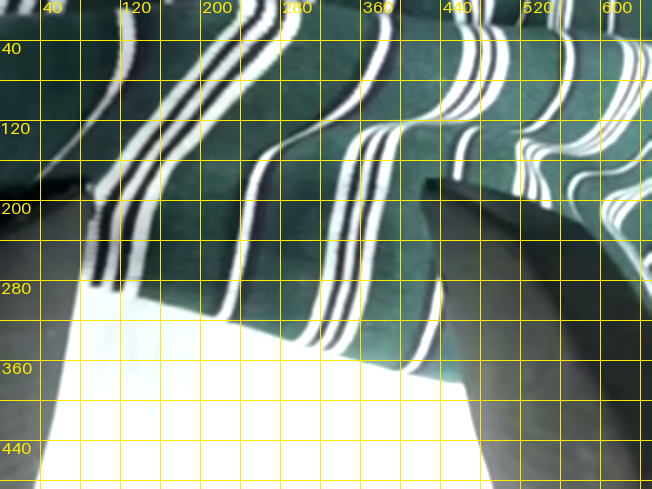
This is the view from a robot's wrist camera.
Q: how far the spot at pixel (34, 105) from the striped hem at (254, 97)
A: about 1.6 inches
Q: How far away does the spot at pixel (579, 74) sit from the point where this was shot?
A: about 6.0 inches
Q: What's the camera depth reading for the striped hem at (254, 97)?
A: about 4.3 inches
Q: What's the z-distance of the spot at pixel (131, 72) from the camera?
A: about 3.6 inches
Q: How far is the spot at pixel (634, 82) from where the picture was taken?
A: about 6.3 inches
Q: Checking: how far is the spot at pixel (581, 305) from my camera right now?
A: about 2.7 inches
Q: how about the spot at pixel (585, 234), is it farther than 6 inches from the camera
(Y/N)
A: N
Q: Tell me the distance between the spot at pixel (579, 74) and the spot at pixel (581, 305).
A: about 3.9 inches
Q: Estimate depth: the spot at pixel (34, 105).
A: about 3.2 inches
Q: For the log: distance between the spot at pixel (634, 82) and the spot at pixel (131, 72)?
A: about 4.9 inches
